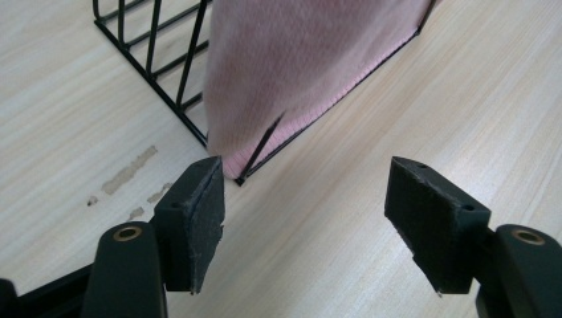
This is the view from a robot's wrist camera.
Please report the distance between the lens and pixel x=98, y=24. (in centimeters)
Around 20.8 centimetres.
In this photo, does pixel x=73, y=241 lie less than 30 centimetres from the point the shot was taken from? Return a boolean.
true
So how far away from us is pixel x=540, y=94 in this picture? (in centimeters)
I'd say 22.7 centimetres.
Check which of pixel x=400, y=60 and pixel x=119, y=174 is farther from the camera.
Pixel x=400, y=60 is deeper.
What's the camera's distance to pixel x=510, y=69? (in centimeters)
Around 23.3 centimetres.
